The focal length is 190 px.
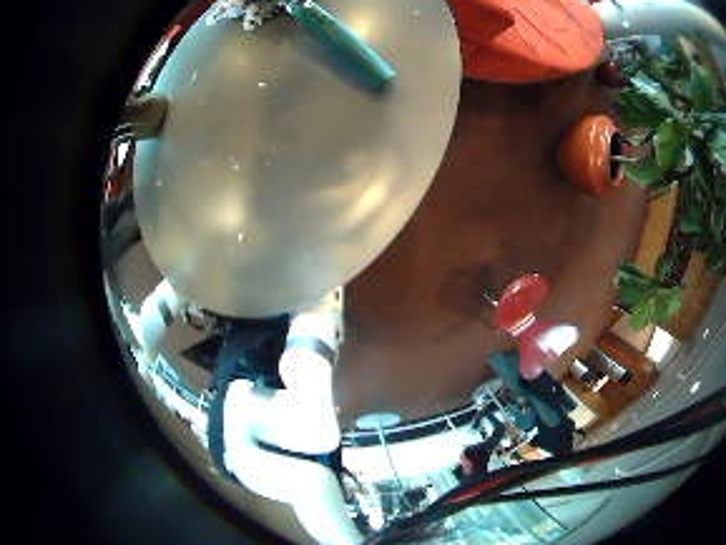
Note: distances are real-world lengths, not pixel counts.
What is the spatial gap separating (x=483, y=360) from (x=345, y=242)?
238.8cm

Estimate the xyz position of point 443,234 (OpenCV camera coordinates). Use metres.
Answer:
(0.507, -0.235, 1.120)

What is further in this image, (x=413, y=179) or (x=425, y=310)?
(x=425, y=310)

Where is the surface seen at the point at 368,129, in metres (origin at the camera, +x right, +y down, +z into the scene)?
(-0.009, -0.214, 0.245)

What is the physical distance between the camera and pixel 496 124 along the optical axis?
730 mm

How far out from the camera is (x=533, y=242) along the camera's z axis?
114.1 centimetres

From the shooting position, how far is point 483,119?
0.729 meters

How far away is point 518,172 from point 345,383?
2.409 m

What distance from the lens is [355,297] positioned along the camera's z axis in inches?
53.03

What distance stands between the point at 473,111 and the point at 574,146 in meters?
0.797

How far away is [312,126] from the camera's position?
24.6cm

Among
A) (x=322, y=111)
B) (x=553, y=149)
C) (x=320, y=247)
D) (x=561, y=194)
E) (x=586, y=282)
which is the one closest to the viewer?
(x=322, y=111)

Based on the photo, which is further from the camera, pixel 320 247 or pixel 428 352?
pixel 428 352

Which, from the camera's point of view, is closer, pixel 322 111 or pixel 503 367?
pixel 322 111

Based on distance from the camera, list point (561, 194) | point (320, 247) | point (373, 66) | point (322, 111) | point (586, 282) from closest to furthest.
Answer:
1. point (373, 66)
2. point (322, 111)
3. point (320, 247)
4. point (561, 194)
5. point (586, 282)

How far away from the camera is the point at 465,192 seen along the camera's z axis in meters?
0.974

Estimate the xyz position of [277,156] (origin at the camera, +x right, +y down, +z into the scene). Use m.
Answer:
(-0.150, -0.168, 0.270)

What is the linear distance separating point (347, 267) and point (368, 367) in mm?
1644

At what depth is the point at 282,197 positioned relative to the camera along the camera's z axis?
30.0 cm

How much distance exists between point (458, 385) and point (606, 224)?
3.063 m

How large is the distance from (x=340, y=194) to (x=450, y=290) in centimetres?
127.9

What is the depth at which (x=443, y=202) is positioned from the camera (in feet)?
3.331

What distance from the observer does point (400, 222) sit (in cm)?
31.6
